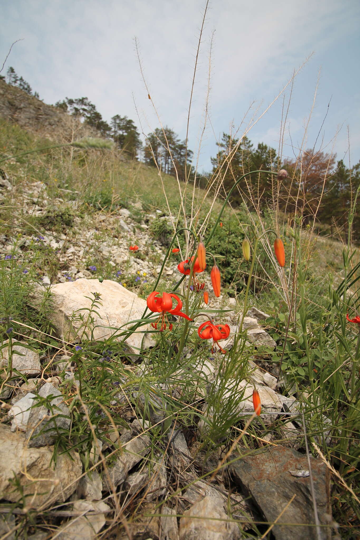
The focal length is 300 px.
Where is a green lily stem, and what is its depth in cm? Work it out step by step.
Location: (248, 284)
Endpoints: (239, 333), (257, 238)
Size in pixels = sqrt((257 - 239)^2 + (333 - 238)^2) = 97 px
Actual size: about 13.4 cm
Depth = focal length * actual size / size in pixels = 300 * 13.4 / 97 = 41.4 cm
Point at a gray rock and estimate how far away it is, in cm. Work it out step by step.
Location: (106, 310)
Endpoints: (36, 296), (149, 327)
Size in pixels = sqrt((149 - 36)^2 + (327 - 296)^2) = 117 px
Actual size: about 26.7 cm
Depth = focal length * actual size / size in pixels = 300 * 26.7 / 117 = 68.5 cm
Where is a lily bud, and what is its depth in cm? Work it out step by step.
Location: (216, 280)
Endpoints: (214, 264), (217, 297)
Size in pixels = sqrt((217 - 214)^2 + (297 - 264)^2) = 33 px
Actual size: about 5.1 cm
Depth = focal length * actual size / size in pixels = 300 * 5.1 / 33 = 46.4 cm
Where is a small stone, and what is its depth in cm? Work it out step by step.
Location: (127, 459)
Endpoints: (106, 486), (146, 435)
Size in pixels = sqrt((146 - 106)^2 + (486 - 435)^2) = 65 px
Actual size: about 9.8 cm
Depth = focal length * actual size / size in pixels = 300 * 9.8 / 65 = 45.2 cm
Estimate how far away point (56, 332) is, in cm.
64.4
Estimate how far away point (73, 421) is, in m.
0.45
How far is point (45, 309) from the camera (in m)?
0.64
